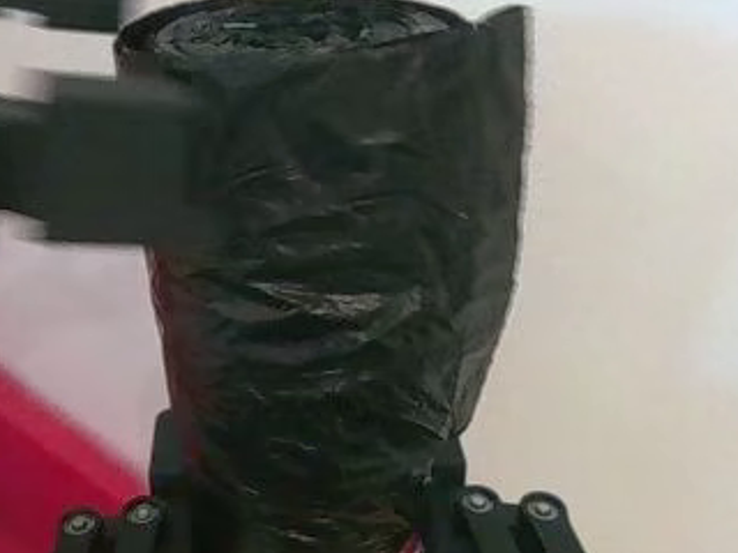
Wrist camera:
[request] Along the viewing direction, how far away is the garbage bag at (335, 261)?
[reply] 10.8 centimeters
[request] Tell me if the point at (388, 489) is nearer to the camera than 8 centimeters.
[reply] no
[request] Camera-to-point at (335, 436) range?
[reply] 12.9 centimeters
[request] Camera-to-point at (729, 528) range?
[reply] 27.7 centimeters
